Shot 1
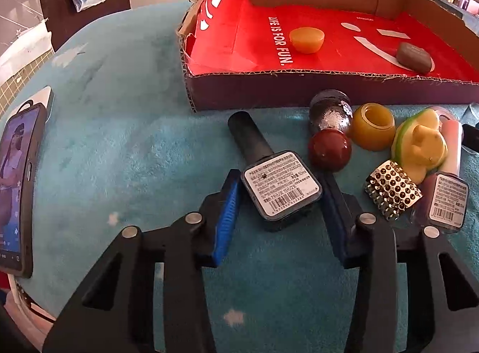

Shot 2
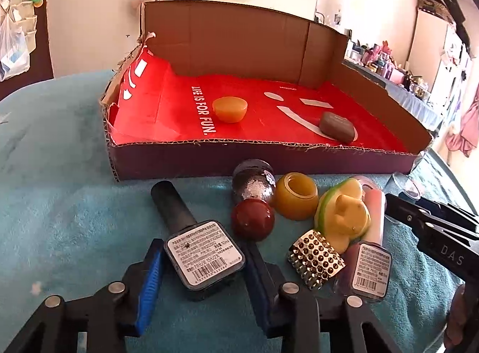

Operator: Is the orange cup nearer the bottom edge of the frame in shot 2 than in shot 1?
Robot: yes
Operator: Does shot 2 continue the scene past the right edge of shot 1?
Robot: yes
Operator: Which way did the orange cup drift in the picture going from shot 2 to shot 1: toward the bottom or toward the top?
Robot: toward the top
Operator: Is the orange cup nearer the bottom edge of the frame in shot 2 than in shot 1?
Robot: yes
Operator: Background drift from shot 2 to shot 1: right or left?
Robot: right
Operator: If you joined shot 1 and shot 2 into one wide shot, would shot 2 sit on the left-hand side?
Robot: no
